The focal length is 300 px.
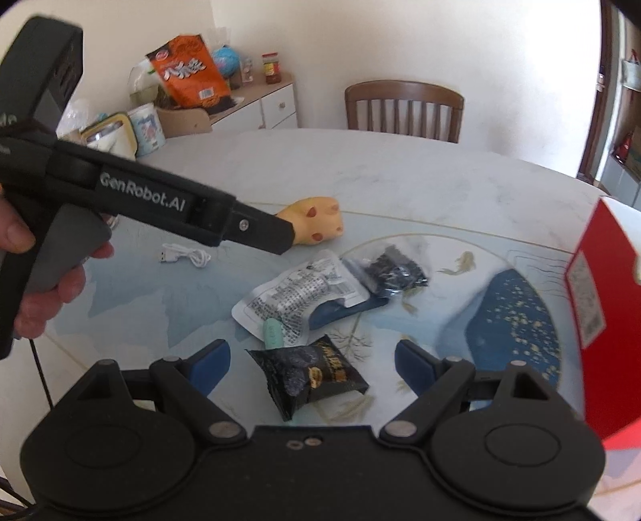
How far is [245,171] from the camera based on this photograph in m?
0.48

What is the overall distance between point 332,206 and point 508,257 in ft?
0.68

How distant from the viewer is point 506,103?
83.3cm

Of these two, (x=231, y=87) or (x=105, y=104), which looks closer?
(x=105, y=104)

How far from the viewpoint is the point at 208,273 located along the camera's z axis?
30.7 cm

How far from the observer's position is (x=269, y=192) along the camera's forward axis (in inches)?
16.27

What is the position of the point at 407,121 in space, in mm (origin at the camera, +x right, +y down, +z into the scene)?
(365, -597, 1014)

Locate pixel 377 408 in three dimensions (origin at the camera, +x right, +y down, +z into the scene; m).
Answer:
(0.045, 0.094, 0.193)

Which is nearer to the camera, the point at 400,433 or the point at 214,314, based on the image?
the point at 400,433

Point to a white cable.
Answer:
[184,255]

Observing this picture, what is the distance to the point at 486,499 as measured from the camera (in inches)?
1.29

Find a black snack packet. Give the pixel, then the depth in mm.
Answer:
(313,375), 177 mm

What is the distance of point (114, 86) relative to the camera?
63.5 centimetres

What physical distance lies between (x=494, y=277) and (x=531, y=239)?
10.6cm

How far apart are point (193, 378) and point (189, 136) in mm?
769

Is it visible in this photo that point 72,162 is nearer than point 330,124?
Yes

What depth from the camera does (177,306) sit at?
0.28m

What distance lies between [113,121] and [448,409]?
749 millimetres

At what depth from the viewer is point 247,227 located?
136mm
